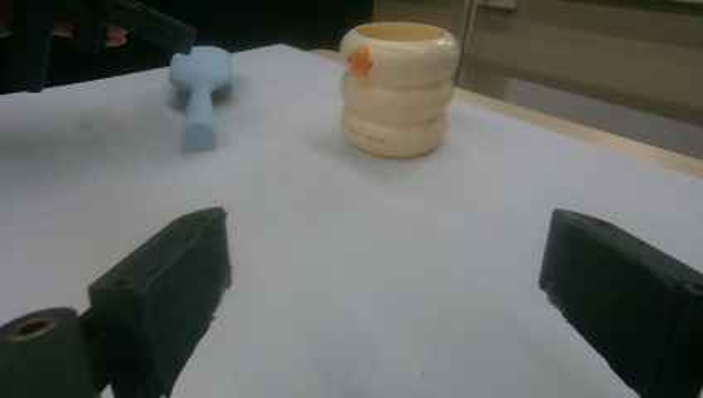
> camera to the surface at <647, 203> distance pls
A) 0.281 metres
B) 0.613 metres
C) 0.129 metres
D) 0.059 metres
A)
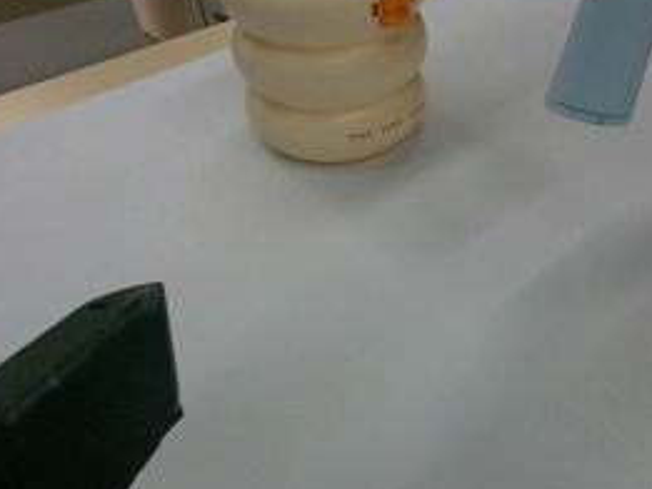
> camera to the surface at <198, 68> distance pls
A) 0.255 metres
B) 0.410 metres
B)
